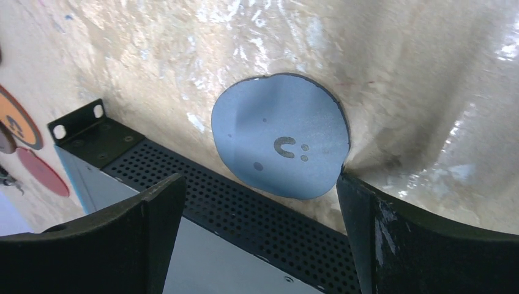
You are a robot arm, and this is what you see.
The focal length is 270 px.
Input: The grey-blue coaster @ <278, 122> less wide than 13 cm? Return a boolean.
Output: true
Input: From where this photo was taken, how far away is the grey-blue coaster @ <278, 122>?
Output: 14.6 cm
